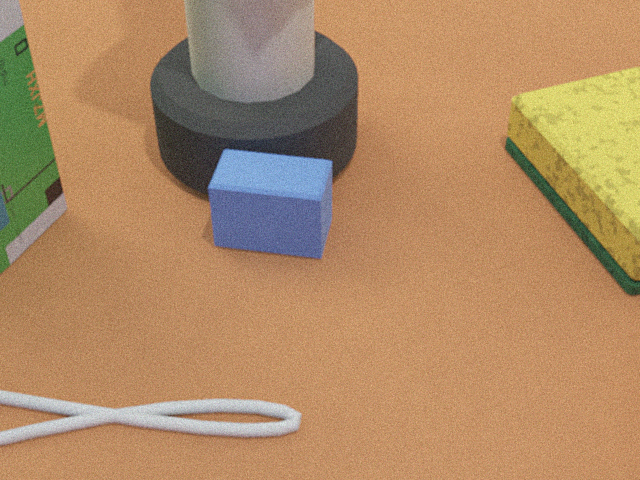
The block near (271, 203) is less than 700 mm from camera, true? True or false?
true

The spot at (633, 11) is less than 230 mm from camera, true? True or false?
false

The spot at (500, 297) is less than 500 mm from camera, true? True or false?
true

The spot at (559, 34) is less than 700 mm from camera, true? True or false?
true

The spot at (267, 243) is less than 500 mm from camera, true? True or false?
true

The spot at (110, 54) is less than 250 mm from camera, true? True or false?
false

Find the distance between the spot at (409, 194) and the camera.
The spot at (409, 194) lies at roughly 359 mm from the camera.

